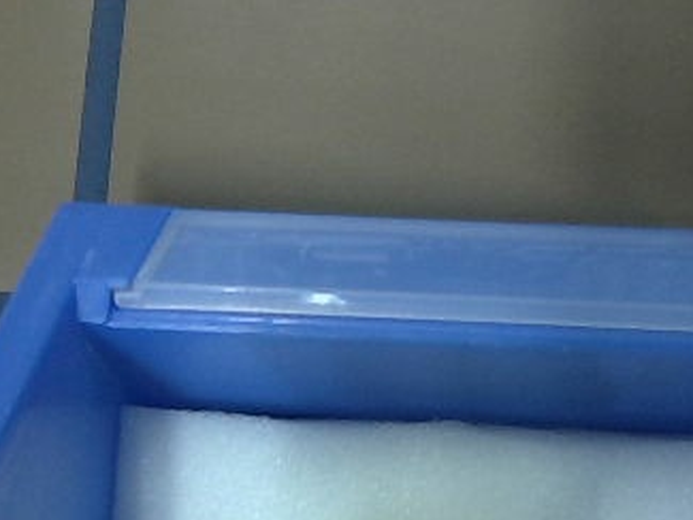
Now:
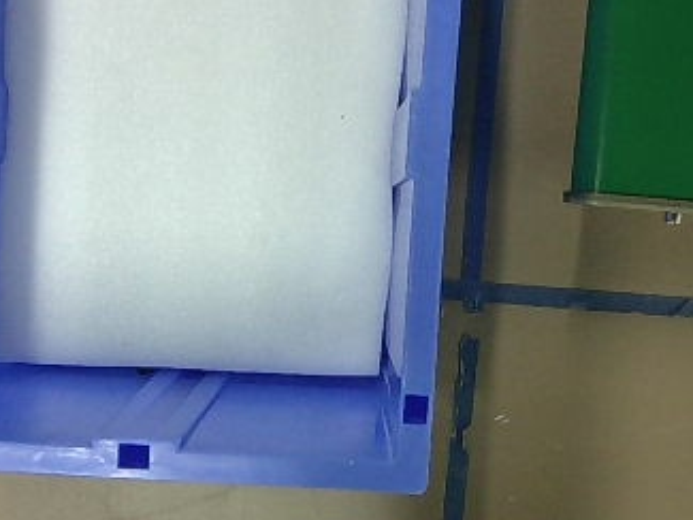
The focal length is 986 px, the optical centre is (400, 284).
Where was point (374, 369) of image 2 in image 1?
out of view
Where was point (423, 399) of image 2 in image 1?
out of view
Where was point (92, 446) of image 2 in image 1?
out of view
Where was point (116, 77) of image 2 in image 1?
out of view
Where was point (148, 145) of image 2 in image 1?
out of view
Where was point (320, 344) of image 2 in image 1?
out of view
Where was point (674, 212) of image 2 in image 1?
out of view
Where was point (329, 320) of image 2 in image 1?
out of view
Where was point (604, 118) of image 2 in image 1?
out of view
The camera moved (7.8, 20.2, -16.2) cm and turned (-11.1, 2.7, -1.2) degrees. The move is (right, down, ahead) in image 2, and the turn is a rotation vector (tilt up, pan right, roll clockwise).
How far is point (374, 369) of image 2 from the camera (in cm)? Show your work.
Match in image 1: out of view, so can't triangulate
Depth ~ 44.0 cm
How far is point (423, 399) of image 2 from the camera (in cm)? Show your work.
Match in image 1: out of view, so can't triangulate
Depth ~ 34.2 cm
